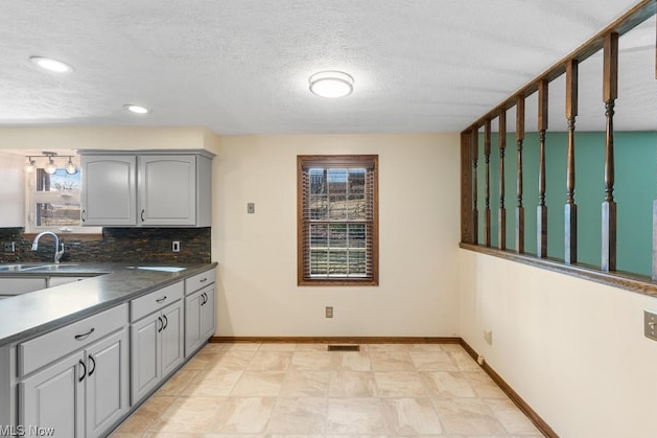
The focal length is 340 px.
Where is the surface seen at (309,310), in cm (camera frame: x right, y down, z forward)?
(-21, 102, 381)

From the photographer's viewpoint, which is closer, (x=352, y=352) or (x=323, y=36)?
(x=323, y=36)

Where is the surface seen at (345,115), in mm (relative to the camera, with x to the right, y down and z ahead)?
(149, -923, 3073)

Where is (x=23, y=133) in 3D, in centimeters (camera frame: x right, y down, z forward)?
(-303, -85, 344)

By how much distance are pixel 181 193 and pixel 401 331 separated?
9.04 ft

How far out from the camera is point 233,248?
12.6 feet

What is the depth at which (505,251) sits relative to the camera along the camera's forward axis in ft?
9.14

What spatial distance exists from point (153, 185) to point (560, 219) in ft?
14.3

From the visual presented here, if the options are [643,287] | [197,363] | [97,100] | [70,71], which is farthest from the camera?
[197,363]

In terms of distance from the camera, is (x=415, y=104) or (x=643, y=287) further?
(x=415, y=104)

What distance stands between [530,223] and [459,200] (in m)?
0.83

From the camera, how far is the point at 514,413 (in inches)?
95.1

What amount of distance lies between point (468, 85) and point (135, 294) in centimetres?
271

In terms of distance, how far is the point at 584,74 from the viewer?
2234 millimetres

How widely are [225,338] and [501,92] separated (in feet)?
11.7

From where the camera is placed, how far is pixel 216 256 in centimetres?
386

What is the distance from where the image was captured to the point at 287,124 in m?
3.40

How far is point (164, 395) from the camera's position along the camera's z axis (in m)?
2.67

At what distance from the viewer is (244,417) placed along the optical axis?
238cm

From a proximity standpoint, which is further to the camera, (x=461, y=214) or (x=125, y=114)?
(x=461, y=214)

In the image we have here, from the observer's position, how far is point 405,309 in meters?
3.78

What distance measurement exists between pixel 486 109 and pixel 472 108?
0.44ft

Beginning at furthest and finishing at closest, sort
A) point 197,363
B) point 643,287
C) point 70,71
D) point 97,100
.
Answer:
point 197,363 → point 97,100 → point 70,71 → point 643,287
